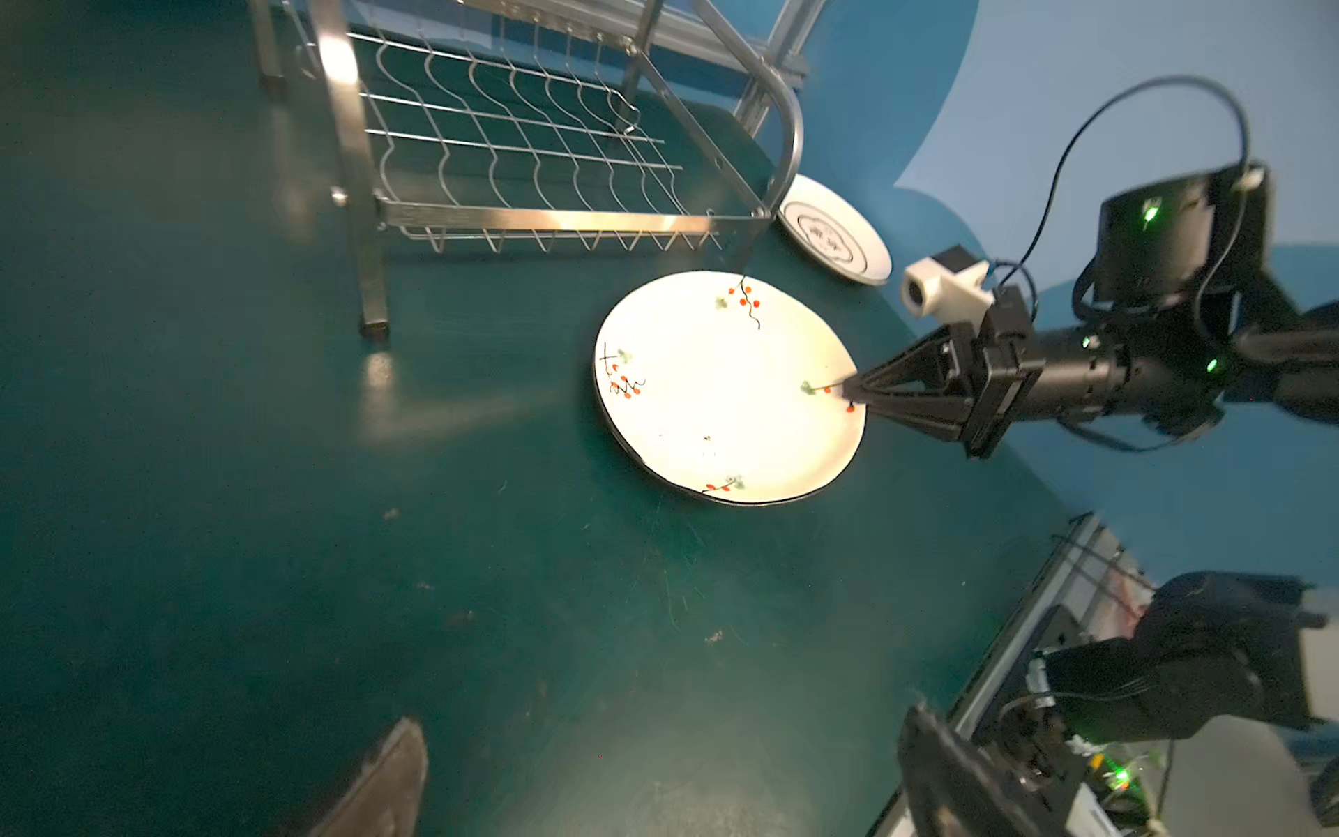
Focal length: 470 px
**Question:** Not the length, the width: how wide is the pale plate at (718, 361)?
a. 35.4cm b. 18.6cm c. 9.8cm
**Answer:** b.

**Question:** Which one is deeper in the image, the pale plate at (718, 361) or the dish rack?
a. the pale plate b. the dish rack
**Answer:** b.

